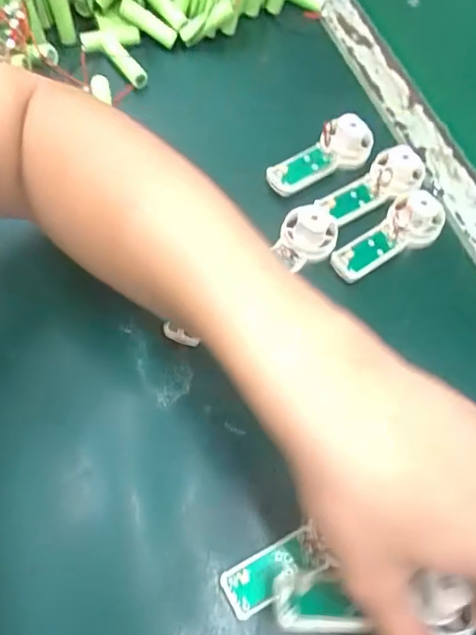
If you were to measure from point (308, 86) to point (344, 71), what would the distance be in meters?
0.03

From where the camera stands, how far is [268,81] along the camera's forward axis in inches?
19.27

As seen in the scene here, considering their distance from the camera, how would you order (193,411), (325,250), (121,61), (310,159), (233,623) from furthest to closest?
(121,61) → (310,159) → (325,250) → (193,411) → (233,623)

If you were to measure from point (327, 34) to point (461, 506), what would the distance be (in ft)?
1.53

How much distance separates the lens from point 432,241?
1.260ft

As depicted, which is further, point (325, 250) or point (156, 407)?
point (325, 250)

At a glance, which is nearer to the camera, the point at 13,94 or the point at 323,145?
the point at 13,94

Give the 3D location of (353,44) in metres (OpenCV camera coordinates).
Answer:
(0.106, -0.247, 0.505)

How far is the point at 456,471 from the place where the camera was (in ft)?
0.60

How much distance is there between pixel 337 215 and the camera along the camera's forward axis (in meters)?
0.39

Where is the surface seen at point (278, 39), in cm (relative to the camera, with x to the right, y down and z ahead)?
(3.6, -24.5, 49.0)

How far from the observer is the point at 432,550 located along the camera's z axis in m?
0.18

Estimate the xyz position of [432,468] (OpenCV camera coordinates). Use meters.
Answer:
(0.070, 0.055, 0.181)

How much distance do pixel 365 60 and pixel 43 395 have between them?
0.41 metres

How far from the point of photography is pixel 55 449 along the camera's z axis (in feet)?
0.99

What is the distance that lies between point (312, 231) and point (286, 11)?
0.839 ft

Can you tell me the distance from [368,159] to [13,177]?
26.5cm

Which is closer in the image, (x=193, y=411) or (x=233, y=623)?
(x=233, y=623)

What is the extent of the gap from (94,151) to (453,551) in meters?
0.24

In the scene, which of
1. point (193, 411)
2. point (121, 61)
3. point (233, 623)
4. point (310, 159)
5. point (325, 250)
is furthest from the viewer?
point (121, 61)

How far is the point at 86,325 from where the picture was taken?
0.34m

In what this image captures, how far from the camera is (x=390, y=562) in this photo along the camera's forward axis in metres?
0.19

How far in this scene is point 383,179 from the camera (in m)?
0.39
